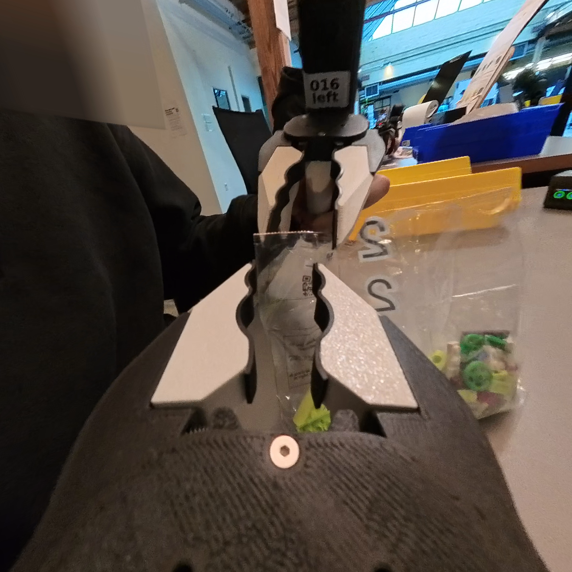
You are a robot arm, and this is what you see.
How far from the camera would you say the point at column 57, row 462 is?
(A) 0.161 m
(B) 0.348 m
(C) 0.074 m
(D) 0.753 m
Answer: A
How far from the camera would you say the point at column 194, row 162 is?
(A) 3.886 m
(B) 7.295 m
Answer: A
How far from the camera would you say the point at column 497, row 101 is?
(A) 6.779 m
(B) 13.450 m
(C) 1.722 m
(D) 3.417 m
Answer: D
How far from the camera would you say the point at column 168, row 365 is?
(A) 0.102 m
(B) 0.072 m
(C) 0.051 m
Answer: B
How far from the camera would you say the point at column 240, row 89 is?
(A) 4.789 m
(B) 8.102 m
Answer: A
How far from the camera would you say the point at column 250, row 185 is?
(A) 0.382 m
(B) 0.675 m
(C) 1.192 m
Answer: C
